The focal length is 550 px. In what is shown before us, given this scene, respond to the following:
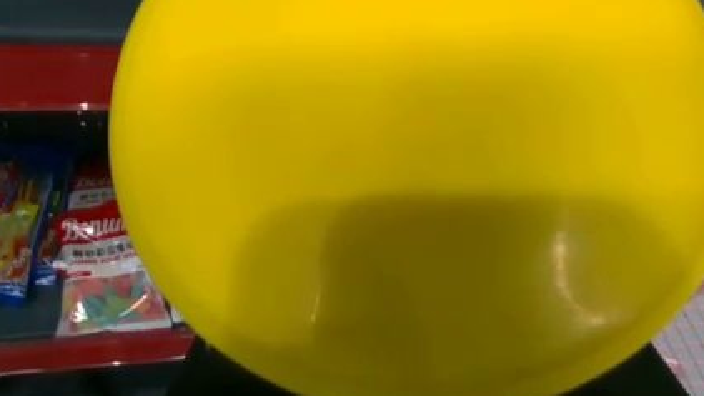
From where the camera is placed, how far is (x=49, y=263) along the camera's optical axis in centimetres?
68.5

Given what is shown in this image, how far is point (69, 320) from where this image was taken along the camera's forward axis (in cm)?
65.3

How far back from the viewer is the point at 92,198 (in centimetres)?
73.2

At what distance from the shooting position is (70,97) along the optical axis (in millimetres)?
355

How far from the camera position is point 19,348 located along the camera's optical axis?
2.094ft

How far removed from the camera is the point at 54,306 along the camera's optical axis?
2.171 ft

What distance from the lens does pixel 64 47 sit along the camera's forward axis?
34.5 cm

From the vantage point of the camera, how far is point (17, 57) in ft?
1.115

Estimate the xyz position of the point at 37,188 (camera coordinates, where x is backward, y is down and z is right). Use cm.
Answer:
(-72.7, -1.2, -41.6)

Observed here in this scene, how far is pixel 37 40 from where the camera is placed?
345 millimetres

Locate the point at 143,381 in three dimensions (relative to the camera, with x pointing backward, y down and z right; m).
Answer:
(-1.007, 0.335, -0.378)
